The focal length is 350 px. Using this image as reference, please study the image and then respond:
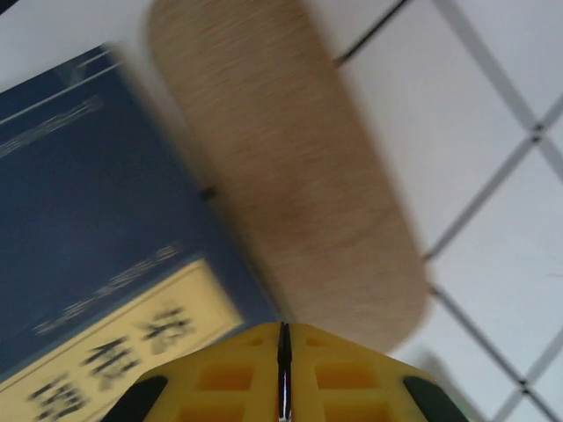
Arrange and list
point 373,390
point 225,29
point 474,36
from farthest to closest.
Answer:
point 474,36
point 225,29
point 373,390

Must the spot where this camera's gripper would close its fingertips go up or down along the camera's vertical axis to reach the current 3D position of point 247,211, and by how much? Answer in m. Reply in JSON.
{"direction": "up", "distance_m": 0.035}

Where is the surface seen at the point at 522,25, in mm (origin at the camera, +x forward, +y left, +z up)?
(178, -126, 97)

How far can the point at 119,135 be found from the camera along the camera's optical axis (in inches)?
5.07

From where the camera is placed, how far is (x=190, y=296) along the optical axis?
13.7cm

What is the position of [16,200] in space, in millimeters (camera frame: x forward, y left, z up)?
(123, 94, 4)

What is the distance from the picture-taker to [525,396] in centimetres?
19.5

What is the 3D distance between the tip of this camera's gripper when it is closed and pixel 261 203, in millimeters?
51

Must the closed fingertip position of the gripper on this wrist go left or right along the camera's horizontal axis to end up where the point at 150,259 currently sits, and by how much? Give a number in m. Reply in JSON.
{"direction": "left", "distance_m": 0.051}

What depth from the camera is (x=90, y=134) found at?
12.7 centimetres

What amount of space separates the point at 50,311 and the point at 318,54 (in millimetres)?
137

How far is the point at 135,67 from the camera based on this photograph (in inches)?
5.36

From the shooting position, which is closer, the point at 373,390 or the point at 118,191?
the point at 373,390

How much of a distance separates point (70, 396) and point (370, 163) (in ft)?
0.468

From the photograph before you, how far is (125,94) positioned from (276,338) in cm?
10.7

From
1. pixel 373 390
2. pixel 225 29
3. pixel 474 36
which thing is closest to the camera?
pixel 373 390

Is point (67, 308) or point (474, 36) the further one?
point (474, 36)

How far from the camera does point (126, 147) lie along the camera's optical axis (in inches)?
5.09

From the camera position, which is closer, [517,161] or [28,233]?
[28,233]

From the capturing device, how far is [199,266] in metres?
0.138

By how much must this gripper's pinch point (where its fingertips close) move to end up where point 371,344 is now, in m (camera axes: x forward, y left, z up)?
(0.050, -0.037, -0.020)

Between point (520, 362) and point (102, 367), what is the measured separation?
0.212 m

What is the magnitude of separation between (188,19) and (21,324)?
0.408 ft

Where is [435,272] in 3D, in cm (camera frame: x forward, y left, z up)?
(17.5, -7.9, -3.0)

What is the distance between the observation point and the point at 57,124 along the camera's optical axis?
0.408 feet

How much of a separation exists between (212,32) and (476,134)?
0.451 ft

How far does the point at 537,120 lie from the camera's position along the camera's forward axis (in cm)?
18.4
